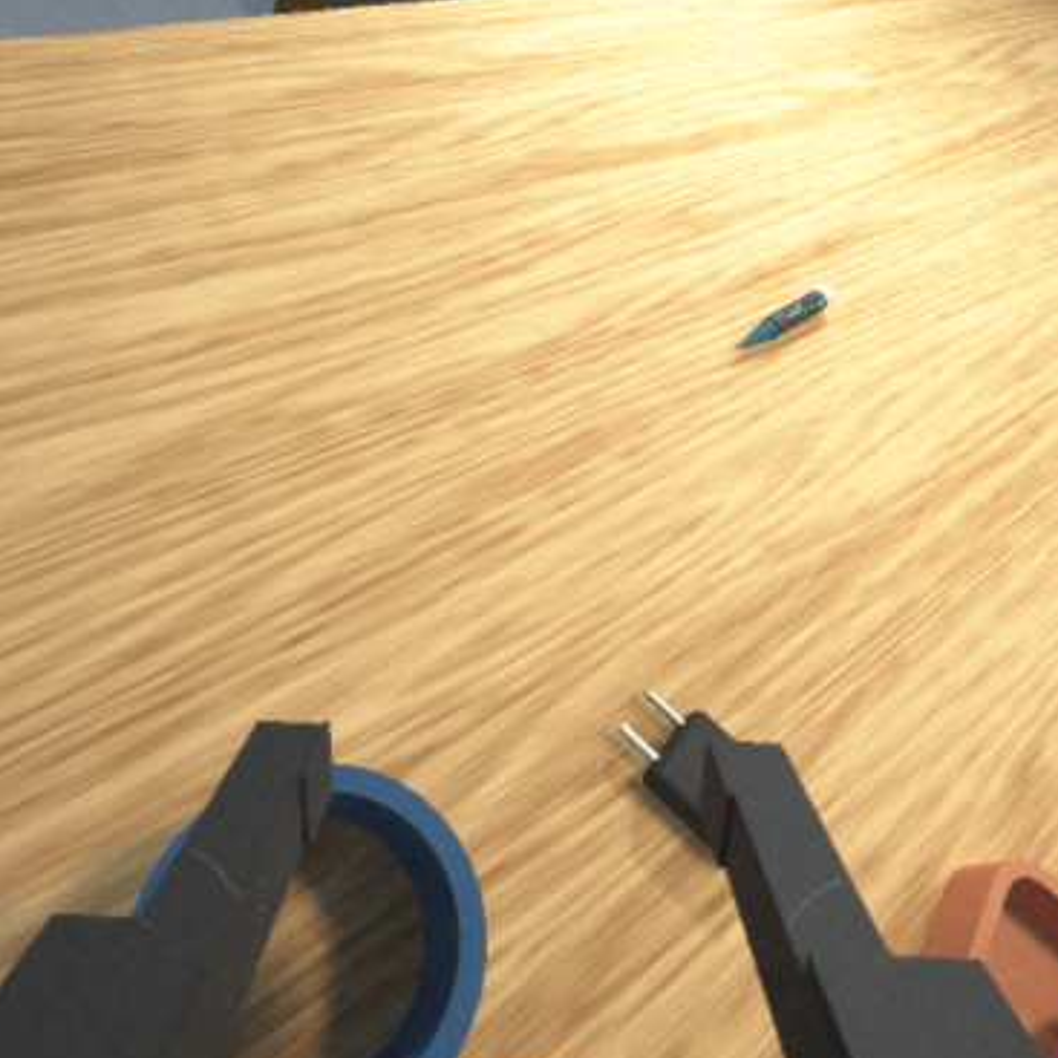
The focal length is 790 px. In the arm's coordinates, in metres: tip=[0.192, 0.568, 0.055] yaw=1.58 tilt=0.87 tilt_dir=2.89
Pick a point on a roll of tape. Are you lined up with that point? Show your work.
Roll of tape: at (439, 909)
Where the gripper would land if lowered vertically: (410, 835)
Gap right in the image ≈ 0.006 m
Gap up in the image ≈ -0.023 m
Image right, in the arm's axes = (cos(yaw), sin(yaw)) = (cos(1.58), sin(1.58)) = (-0.009, 1.000)
Image up, in the arm's axes = (-sin(yaw), cos(yaw)) = (-1.000, -0.009)
Move = gap right × image right + gap up × image up = 0.006 × (-0.009, 1.000) + (-0.023) × (-1.000, -0.009) = (0.023, 0.006) m
Goal = tip + move = (0.192, 0.568) + (0.023, 0.006) = (0.215, 0.574) m
Length of the move = √(0.023² + 0.006²) = 0.024 m
Lined up (within 0.02 m)? 0.024 ≥ 0.02, so no
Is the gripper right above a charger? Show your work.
Charger: at (678, 762)
Where the gripper would land if lowered vertically: (410, 835)
Gap right in the image ≈ 0.094 m
Gap up in the image ≈ 0.031 m
Image right, in the arm's axes = (cos(yaw), sin(yaw)) = (cos(1.58), sin(1.58)) = (-0.009, 1.000)
Image up, in the arm's axes = (-sin(yaw), cos(yaw)) = (-1.000, -0.009)
Move = gap right × image right + gap up × image up = 0.094 × (-0.009, 1.000) + 0.031 × (-1.000, -0.009) = (-0.032, 0.094) m
Goal = tip + move = (0.192, 0.568) + (-0.032, 0.094) = (0.160, 0.662) m
Length of the move = √((-0.032)² + 0.094²) = 0.099 m
Lined up (within 0.02 m)? 0.099 ≥ 0.02, so no
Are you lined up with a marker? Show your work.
Marker: at (788, 315)
Where the gripper would land if lowered vertically: (410, 835)
Gap right in the image ≈ 0.179 m
Gap up in the image ≈ 0.281 m
Image right, in the arm's axes = (cos(yaw), sin(yaw)) = (cos(1.58), sin(1.58)) = (-0.009, 1.000)
Image up, in the arm's axes = (-sin(yaw), cos(yaw)) = (-1.000, -0.009)
Move = gap right × image right + gap up × image up = 0.179 × (-0.009, 1.000) + 0.281 × (-1.000, -0.009) = (-0.283, 0.176) m
Goal = tip + move = (0.192, 0.568) + (-0.283, 0.176) = (-0.091, 0.744) m
Length of the move = √((-0.283)² + 0.176²) = 0.333 m
Lined up (within 0.02 m)? 0.333 ≥ 0.02, so no
